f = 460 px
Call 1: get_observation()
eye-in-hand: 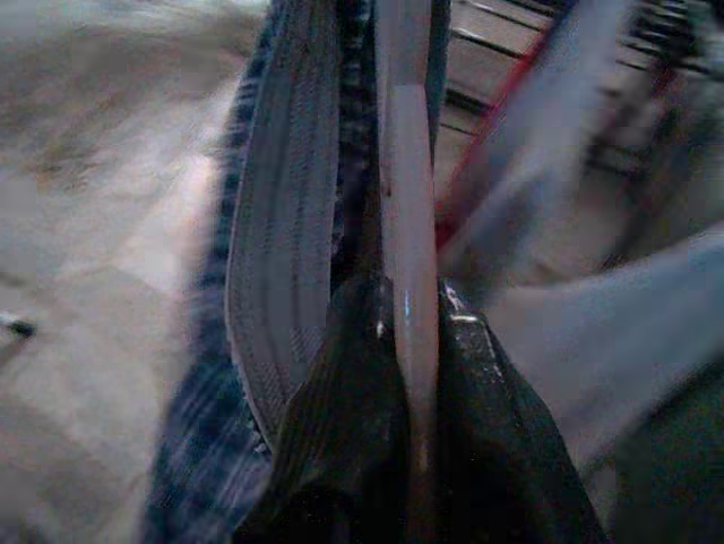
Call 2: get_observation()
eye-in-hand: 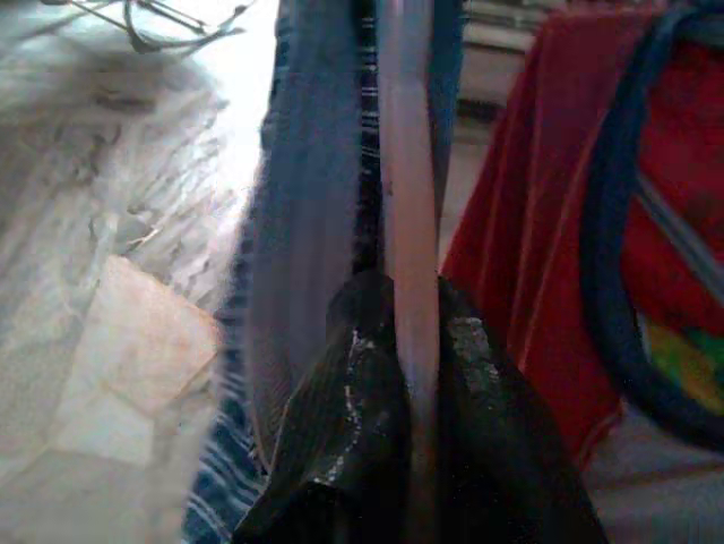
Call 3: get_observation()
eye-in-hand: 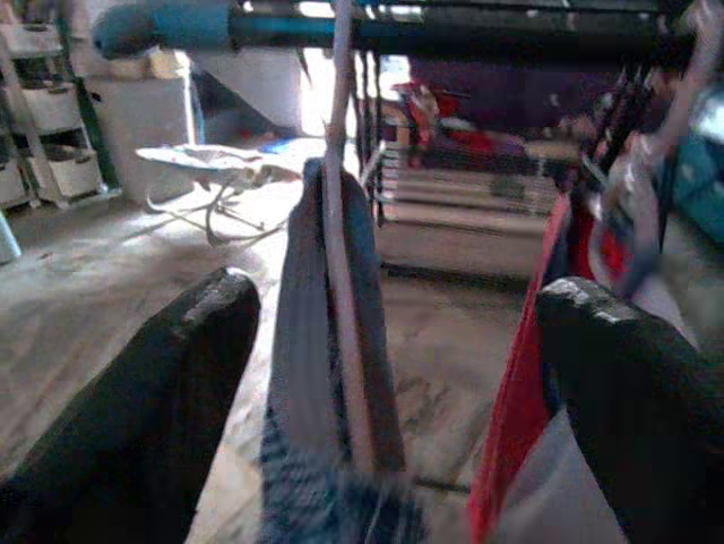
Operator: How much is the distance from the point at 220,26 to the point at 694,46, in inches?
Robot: 9.1
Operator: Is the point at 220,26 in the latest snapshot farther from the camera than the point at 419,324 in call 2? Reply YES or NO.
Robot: YES.
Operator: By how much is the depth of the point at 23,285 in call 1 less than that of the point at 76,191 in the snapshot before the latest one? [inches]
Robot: 7.8
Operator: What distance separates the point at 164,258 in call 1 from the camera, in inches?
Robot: 36.1
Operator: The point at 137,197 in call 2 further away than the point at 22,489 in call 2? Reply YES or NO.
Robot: YES.
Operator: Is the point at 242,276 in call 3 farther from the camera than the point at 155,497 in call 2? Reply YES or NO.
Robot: NO.
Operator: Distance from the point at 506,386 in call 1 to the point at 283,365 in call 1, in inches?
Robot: 2.2
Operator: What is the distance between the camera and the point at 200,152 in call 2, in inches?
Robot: 45.1
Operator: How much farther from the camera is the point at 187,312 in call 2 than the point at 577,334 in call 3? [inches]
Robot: 31.4
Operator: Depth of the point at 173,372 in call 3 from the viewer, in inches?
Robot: 2.6
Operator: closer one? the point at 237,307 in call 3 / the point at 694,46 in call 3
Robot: point at 237,307 in call 3
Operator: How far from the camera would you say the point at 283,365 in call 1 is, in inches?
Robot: 4.0
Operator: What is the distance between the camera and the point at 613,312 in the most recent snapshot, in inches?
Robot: 3.1
